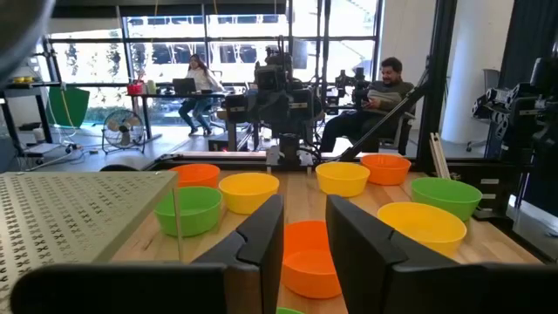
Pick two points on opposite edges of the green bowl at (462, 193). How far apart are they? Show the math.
True size ≈ 12.1 cm
Edges: (413, 182), (475, 206)
Apparent size = √((475 - 413)² + (206 - 182)²) = 66 px
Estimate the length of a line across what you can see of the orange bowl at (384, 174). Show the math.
True size ≈ 9.2 cm
Edges: (369, 170), (408, 170)
Apparent size = 408 - 369 = 39 px
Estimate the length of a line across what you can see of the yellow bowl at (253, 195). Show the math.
True size ≈ 9.6 cm
Edges: (223, 193), (274, 193)
Apparent size = 274 - 223 = 51 px
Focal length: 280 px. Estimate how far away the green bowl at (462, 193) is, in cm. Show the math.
Distance = focal length · true size / apparent size = 280 · 12.1 / 66 = 51.3 cm
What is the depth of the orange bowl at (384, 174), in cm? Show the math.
Distance = focal length · true size / apparent size = 280 · 9.2 / 39 = 66.1 cm
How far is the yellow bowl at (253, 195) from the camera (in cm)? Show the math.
Distance = focal length · true size / apparent size = 280 · 9.6 / 51 = 52.7 cm
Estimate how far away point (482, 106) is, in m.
0.789
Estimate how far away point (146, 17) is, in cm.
392.5
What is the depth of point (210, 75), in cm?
380.9
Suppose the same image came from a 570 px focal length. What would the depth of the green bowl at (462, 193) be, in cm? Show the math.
Distance = focal length · true size / apparent size = 570 · 12.1 / 66 = 104.5 cm
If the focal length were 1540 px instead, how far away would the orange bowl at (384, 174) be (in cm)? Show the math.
Distance = focal length · true size / apparent size = 1540 · 9.2 / 39 = 363.3 cm
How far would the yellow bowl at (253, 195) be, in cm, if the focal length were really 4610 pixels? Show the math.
Distance = focal length · true size / apparent size = 4610 · 9.6 / 51 = 867.8 cm
